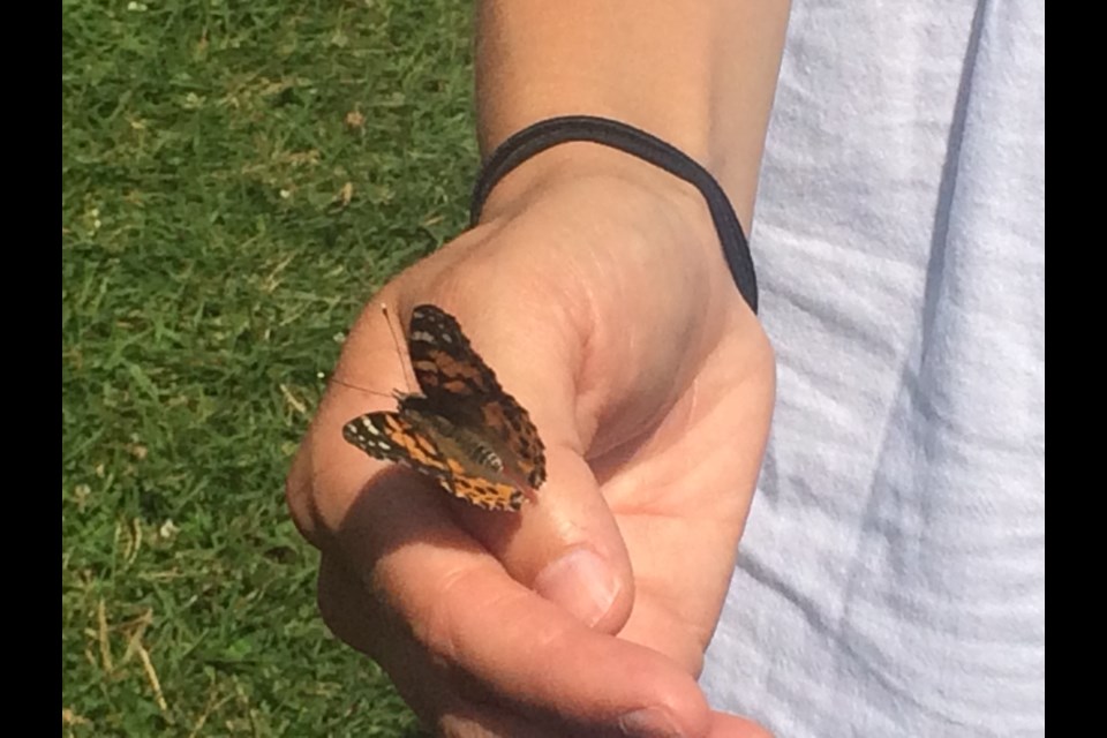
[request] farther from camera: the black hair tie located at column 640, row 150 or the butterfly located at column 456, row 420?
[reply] the black hair tie
